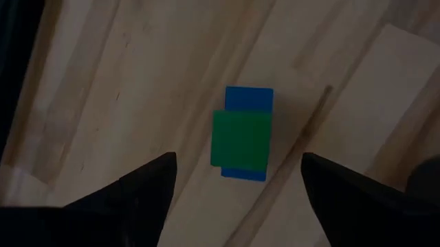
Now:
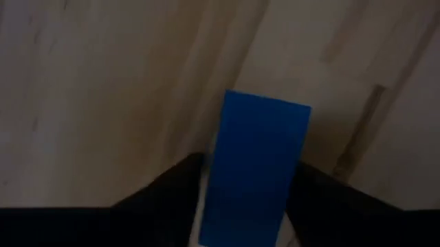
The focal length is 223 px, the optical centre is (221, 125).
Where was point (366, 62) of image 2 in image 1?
[320, 71]
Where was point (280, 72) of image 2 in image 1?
[265, 74]
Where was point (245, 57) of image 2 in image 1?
[245, 64]
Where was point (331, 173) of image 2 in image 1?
[296, 141]
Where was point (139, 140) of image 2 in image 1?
[178, 111]
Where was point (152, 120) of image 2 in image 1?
[187, 98]
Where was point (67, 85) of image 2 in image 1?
[140, 74]
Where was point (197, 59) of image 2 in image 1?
[217, 63]
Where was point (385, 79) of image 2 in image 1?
[332, 82]
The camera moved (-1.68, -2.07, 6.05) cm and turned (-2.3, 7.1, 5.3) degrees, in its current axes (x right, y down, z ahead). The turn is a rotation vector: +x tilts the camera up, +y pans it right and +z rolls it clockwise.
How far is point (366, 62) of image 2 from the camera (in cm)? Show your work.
Same point in image 1: (320, 71)
Lens distortion: small
Corrected for the turn = (320, 71) rotated by (2.3, -7.1, -5.3) degrees = (284, 57)
Disparity in x = 284 − 366 = -82 px
Pixels from centre = 284 − 221 = 63 px
Depth = (focal length × move right − pixels from centre × move ahead) ÷ disparity = (223 × (-1.68) − 63 × 6.05) ÷ (-82) = (-374.64 − 381.15) ÷ (-82) = -755.79 ÷ (-82) = 9.2 cm
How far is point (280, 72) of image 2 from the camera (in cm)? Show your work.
Same point in image 1: (265, 74)
Lens distortion: small
Corrected for the turn = (265, 74) rotated by (2.3, -7.1, -5.3) degrees = (232, 63)
Disparity in x = 232 − 280 = -48 px
Pixels from centre = 232 − 221 = 11 px
Depth = (focal length × move right − pixels from centre × move ahead) ÷ disparity = (223 × (-1.68) − 11 × 6.05) ÷ (-48) = (-374.64 − 66.55) ÷ (-48) = -441.19 ÷ (-48) = 9.2 cm
